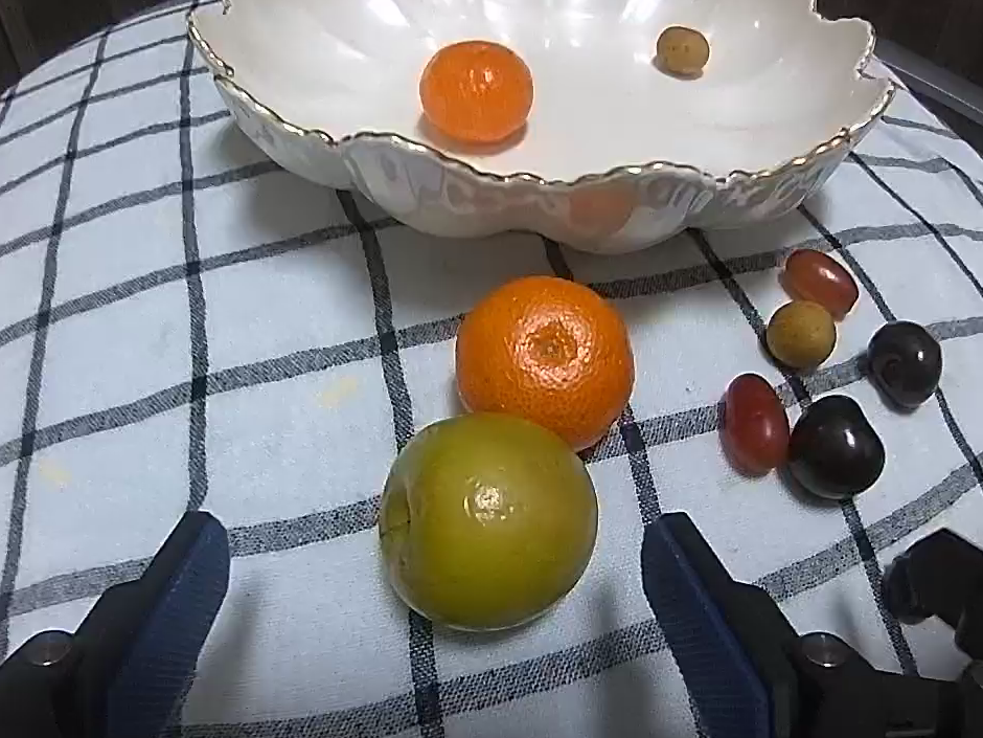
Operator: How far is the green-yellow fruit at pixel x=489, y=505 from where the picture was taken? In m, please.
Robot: About 0.118 m.
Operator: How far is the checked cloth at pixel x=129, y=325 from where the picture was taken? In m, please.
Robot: About 0.204 m.
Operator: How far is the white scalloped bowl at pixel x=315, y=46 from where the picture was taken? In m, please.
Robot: About 0.277 m.
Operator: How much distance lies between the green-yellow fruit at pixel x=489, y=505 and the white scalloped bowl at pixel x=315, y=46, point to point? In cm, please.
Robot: About 24.4 cm.
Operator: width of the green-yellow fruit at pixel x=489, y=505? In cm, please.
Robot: About 4.5 cm.
